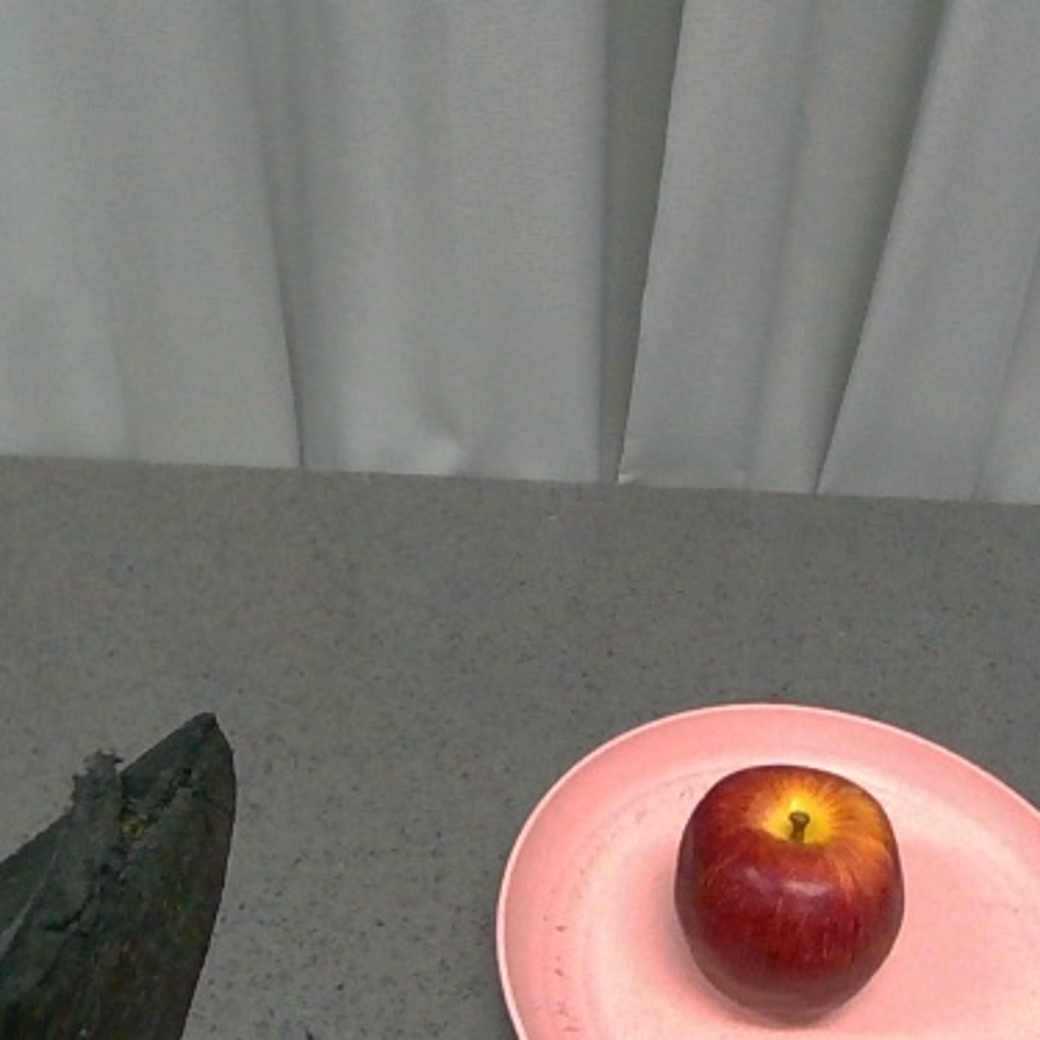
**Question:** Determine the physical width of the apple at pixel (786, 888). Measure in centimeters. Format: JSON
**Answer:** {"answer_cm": 7.3}

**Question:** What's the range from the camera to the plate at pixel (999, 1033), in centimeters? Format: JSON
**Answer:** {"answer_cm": 38.3}

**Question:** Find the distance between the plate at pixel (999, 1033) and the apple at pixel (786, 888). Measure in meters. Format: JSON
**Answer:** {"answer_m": 0.108}

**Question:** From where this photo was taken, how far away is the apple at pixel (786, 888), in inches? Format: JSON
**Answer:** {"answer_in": 13.7}

